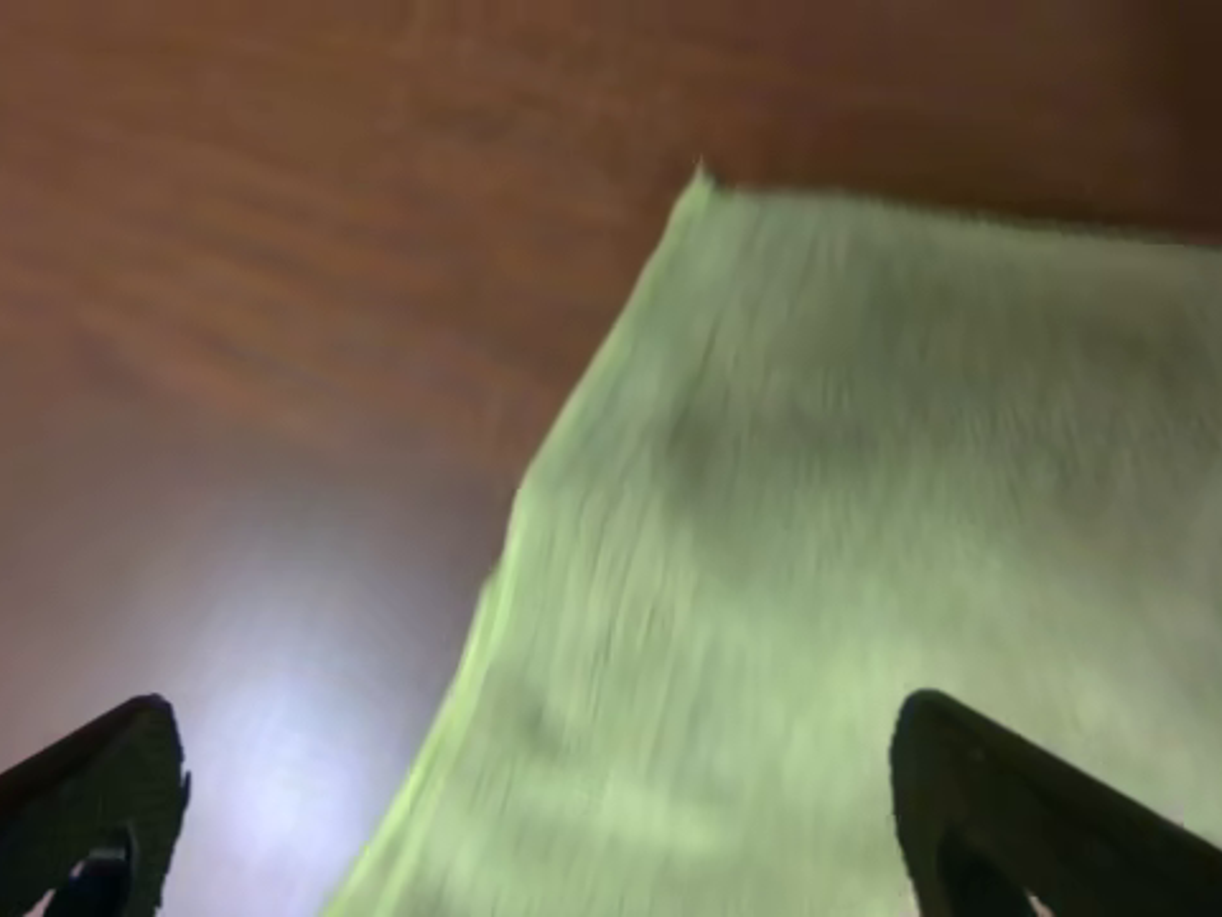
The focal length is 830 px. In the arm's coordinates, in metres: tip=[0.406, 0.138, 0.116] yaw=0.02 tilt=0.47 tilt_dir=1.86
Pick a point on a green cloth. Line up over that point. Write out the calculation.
Green cloth: at (902, 469)
Going straight down, the gripper lands at: (589, 599)
Error right in the image ≈ 0.077 m
Error up in the image ≈ 0.033 m
Image right, in the arm's axes = (cos(yaw), sin(yaw)) = (cos(0.02), sin(0.02)) = (1.000, 0.020)
Image up, in the arm's axes = (-sin(yaw), cos(yaw)) = (-0.020, 1.000)
Move = error right × image right + error up × image up = 0.077 × (1.000, 0.020) + 0.033 × (-0.020, 1.000) = (0.076, 0.035) m
Target = tip + move = (0.406, 0.138) + (0.076, 0.035) = (0.482, 0.173) m
Length of the move = √(0.076² + 0.035²) = 0.084 m
Lined up before the move (within 0.02 m)? 0.084 ≥ 0.02, so no
